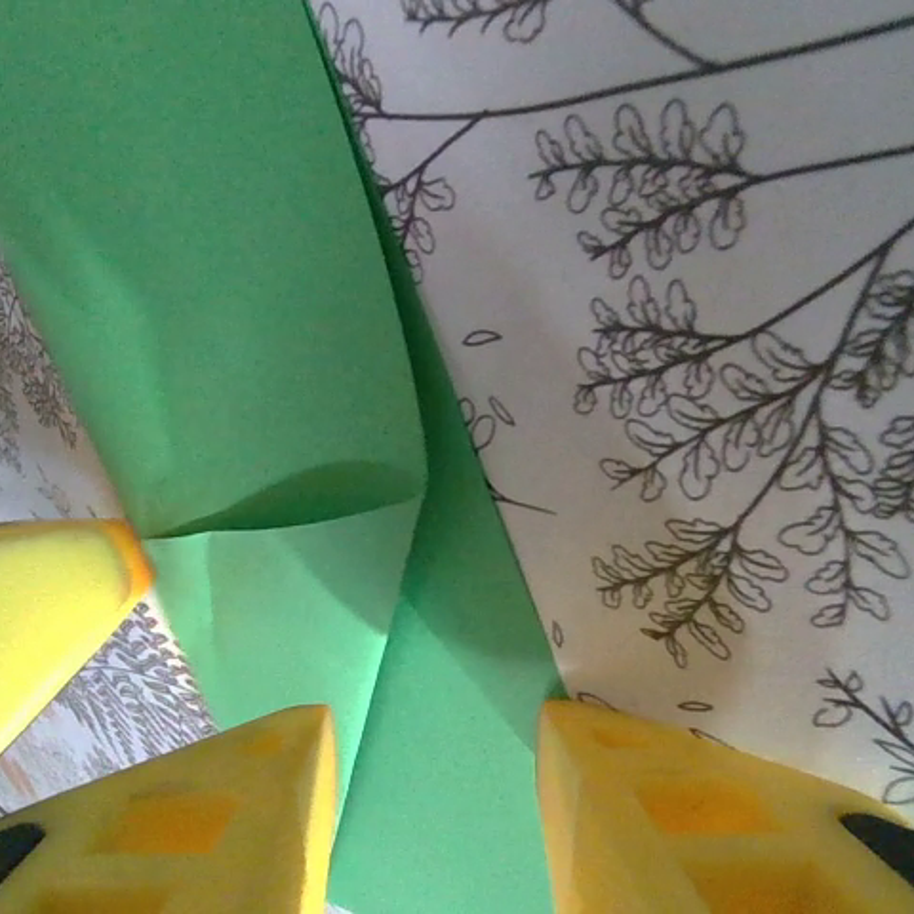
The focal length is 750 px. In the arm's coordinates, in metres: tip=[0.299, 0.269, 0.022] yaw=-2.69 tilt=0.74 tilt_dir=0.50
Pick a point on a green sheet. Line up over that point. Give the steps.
Green sheet: at (153, 151)
Spot straight below the gripper: (484, 697)
Offset right in the picture ≈ -0.055 m
Offset up in the picture ≈ 0.066 m
Picture right, in the arm's axes = (cos(yaw), sin(yaw)) = (cos(-2.69), sin(-2.69)) = (-0.900, -0.436)
Picture up, in the arm's axes = (-sin(yaw), cos(yaw)) = (0.436, -0.900)
Move = offset right × picture right + offset up × picture up = -0.055 × (-0.900, -0.436) + 0.066 × (0.436, -0.900) = (0.078, -0.035) m
Goal = tip + move = (0.299, 0.269) + (0.078, -0.035) = (0.377, 0.234) m
Length of the move = √(0.078² + (-0.035)²) = 0.085 m
Lined up before the move (within 0.02 m)? 0.085 ≥ 0.02, so no
